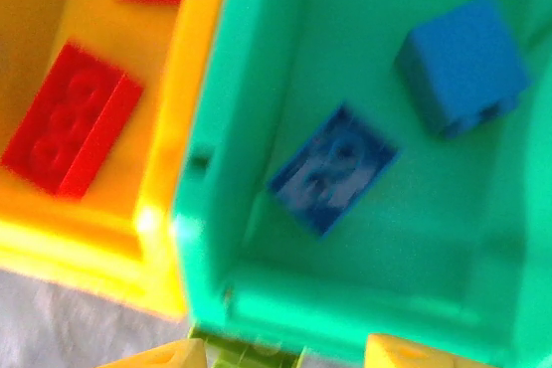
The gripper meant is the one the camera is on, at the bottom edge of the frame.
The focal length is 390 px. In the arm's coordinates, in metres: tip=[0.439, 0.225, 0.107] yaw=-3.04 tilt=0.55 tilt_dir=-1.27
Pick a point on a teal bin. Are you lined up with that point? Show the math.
Teal bin: at (360, 307)
Going straight down, the gripper lands at: (299, 322)
Error right in the image ≈ 0.022 m
Error up in the image ≈ 0.004 m
Image right, in the arm's axes = (cos(yaw), sin(yaw)) = (cos(-3.04), sin(-3.04)) = (-0.995, -0.101)
Image up, in the arm's axes = (-sin(yaw), cos(yaw)) = (0.101, -0.995)
Move = error right × image right + error up × image up = 0.022 × (-0.995, -0.101) + 0.004 × (0.101, -0.995) = (-0.021, -0.006) m
Target = tip + move = (0.439, 0.225) + (-0.021, -0.006) = (0.418, 0.219) m
Length of the move = √((-0.021)² + (-0.006)²) = 0.022 m
Lined up (within 0.02 m)? 0.022 ≥ 0.02, so no
